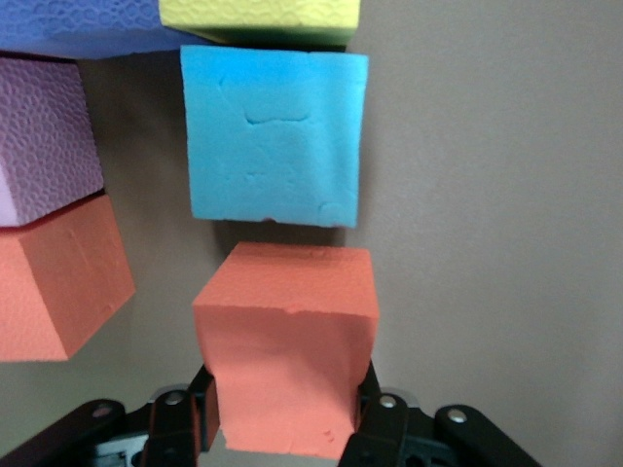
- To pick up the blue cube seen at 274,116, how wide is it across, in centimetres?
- 5.9 centimetres
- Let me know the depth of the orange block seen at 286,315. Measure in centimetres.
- 11.3 centimetres
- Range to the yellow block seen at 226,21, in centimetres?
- 11.1 centimetres
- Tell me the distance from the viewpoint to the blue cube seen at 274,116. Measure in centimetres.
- 12.5 centimetres
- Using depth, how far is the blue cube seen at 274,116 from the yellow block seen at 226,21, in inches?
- 1.2 inches
